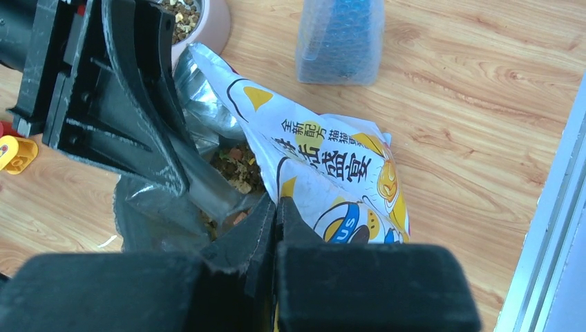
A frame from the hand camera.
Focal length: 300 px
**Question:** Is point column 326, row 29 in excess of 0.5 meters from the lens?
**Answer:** no

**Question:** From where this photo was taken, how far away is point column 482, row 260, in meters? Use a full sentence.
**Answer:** In camera coordinates, point column 482, row 260 has a depth of 0.39 meters.

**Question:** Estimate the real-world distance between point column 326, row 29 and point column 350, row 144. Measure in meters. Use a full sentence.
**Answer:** In the real scene, point column 326, row 29 and point column 350, row 144 are separated by 0.15 meters, point to point.

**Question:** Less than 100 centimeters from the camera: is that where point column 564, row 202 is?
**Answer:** yes

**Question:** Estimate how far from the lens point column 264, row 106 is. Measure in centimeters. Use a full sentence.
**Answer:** The depth of point column 264, row 106 is 18 centimeters.

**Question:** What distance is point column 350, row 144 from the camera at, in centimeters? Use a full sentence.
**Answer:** Point column 350, row 144 is at a depth of 23 centimeters.

